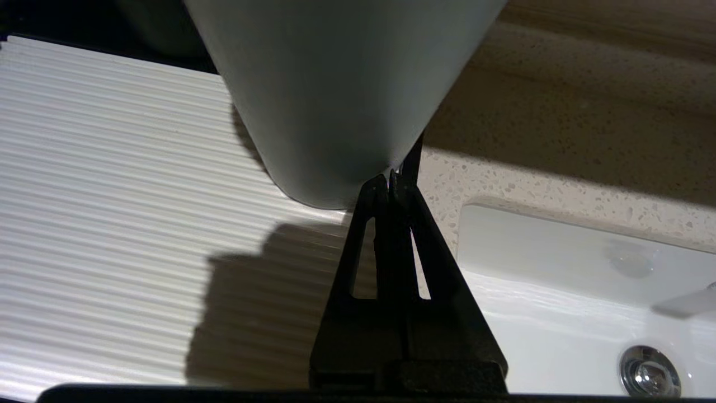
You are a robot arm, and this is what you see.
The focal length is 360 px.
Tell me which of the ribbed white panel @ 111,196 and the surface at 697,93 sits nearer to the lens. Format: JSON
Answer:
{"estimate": "ribbed white panel @ 111,196"}
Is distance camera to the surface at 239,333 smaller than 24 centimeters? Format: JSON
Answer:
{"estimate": true}
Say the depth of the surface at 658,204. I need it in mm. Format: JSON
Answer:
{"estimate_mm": 241}
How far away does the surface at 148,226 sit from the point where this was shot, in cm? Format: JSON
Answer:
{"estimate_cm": 14.2}
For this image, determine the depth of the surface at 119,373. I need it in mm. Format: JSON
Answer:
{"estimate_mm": 122}
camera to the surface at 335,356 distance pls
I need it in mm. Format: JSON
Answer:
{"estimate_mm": 73}
